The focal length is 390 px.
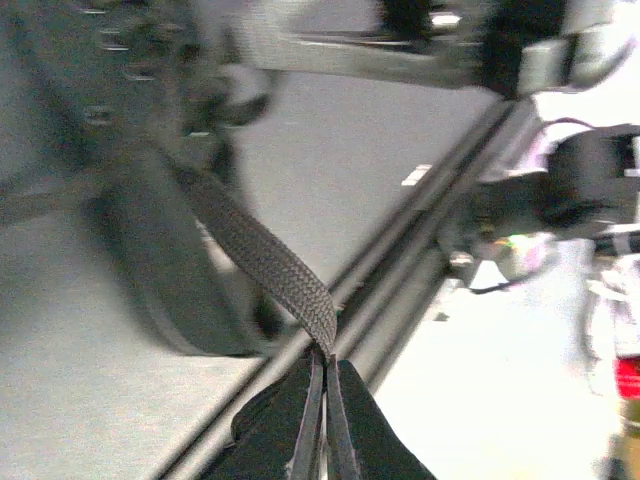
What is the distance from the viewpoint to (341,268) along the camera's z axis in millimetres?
292

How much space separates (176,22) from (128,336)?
0.154 m

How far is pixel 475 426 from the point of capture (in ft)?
1.222

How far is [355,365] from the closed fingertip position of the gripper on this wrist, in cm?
19.9

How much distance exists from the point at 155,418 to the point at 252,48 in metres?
0.177

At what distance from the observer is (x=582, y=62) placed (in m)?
0.117

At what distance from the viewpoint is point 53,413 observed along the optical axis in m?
0.169

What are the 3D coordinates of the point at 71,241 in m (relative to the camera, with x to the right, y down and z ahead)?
(-0.117, -0.001, 0.182)

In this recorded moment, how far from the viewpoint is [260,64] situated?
119 millimetres

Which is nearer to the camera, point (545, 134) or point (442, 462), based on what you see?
point (442, 462)

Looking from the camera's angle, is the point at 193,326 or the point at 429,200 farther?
the point at 429,200

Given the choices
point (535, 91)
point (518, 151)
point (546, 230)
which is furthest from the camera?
point (518, 151)

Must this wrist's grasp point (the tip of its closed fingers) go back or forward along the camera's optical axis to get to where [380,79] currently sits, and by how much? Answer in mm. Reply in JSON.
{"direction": "forward", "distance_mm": 34}

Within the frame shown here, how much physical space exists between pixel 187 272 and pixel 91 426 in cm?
8.7

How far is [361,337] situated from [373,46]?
0.215m

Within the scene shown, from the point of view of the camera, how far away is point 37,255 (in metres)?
0.173

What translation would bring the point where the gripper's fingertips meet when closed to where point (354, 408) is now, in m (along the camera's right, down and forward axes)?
(0.005, -0.005, -0.030)

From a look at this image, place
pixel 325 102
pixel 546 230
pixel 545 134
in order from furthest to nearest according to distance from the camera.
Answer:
pixel 545 134 → pixel 546 230 → pixel 325 102

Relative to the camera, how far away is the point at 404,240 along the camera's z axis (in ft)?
1.135

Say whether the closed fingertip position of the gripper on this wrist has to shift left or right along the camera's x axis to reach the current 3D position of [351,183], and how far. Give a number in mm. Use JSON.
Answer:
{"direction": "right", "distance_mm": 23}

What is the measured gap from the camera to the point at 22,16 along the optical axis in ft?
0.533

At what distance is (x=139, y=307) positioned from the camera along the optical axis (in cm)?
19.8

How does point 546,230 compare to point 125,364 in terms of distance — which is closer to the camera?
point 125,364

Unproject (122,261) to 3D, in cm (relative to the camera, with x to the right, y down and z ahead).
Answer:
(-9.9, 0.9, 19.5)

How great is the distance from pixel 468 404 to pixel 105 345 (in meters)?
0.321

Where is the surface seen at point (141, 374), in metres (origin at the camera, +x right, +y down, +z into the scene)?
(-0.089, 0.065, 0.194)

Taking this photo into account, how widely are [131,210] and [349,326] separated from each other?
175 millimetres
